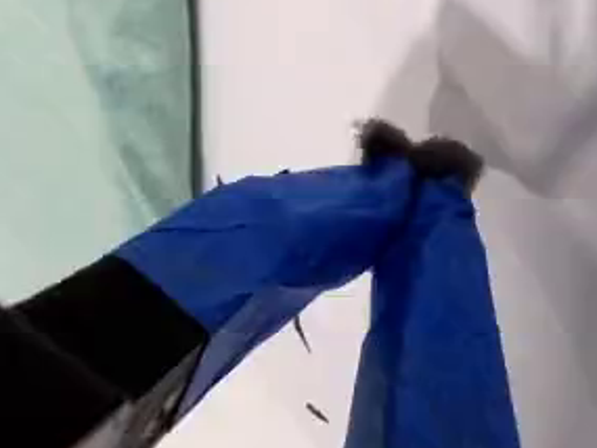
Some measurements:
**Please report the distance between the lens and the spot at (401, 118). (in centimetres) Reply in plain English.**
Estimated at 18.3 centimetres.

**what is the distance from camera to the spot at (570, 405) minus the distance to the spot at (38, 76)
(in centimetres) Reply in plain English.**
Looks like -11.5 centimetres.

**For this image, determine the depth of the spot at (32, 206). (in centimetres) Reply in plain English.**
32.6 centimetres, roughly.

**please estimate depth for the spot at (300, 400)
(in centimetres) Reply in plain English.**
24.3 centimetres from the camera.

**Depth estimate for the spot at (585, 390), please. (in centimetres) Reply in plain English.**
It's about 17.2 centimetres away.

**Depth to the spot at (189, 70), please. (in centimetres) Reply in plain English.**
It's roughly 22.6 centimetres from the lens.

